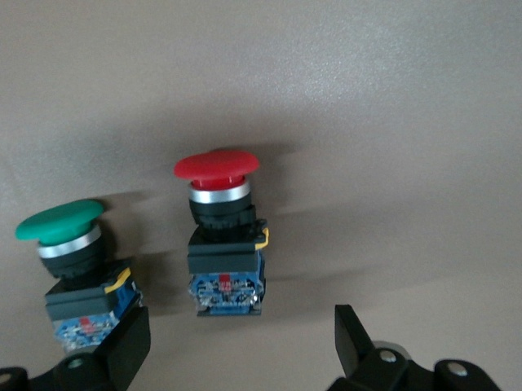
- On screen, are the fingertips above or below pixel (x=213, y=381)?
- above
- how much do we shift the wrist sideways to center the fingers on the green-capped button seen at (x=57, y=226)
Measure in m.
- left 0.084 metres
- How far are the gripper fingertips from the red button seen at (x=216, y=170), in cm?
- ~7.7 centimetres
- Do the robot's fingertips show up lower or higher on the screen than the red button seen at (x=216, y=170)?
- lower
